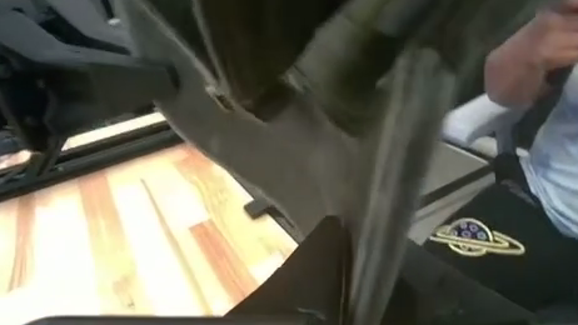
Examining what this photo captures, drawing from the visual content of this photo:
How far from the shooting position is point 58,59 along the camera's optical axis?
0.178m

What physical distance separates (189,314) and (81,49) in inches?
9.26

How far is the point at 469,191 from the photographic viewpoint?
1802mm

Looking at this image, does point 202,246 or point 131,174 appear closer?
point 202,246

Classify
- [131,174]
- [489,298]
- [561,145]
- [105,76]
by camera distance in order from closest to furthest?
[489,298] < [105,76] < [131,174] < [561,145]

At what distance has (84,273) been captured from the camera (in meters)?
0.407

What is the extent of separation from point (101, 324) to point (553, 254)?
30.90 inches

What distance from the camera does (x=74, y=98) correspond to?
0.620ft

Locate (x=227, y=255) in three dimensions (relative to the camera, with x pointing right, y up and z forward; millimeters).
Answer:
(-59, -90, 397)

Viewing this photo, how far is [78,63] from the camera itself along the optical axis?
0.581 feet

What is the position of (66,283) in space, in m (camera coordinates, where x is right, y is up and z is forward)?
(-0.211, -0.115, 0.398)

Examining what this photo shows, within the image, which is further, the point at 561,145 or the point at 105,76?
the point at 561,145

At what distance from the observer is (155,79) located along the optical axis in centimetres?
17.6

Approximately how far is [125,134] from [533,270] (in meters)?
0.721

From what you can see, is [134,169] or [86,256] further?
[134,169]

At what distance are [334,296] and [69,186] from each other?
23.74 inches

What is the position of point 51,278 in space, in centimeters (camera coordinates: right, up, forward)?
(-23.1, -11.3, 41.0)

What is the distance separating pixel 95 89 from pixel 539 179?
0.752 m

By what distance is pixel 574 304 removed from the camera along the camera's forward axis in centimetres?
65.8

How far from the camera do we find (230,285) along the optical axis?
1.179ft

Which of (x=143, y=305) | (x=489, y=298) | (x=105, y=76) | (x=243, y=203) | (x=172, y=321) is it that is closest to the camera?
(x=172, y=321)

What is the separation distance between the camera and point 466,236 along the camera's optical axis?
2.334ft

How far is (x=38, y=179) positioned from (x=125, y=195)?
14.5 centimetres
